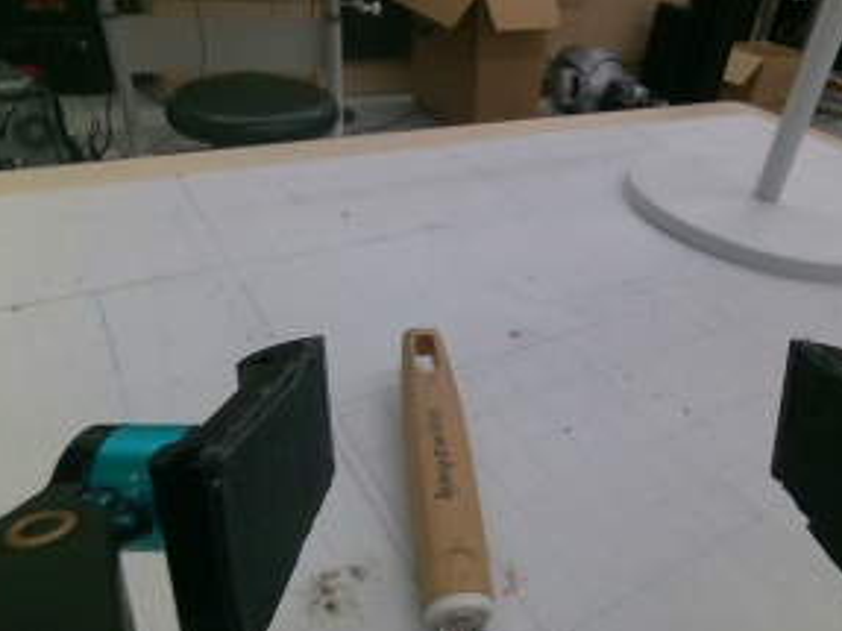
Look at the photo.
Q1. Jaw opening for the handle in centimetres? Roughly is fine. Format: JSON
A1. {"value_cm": 2}

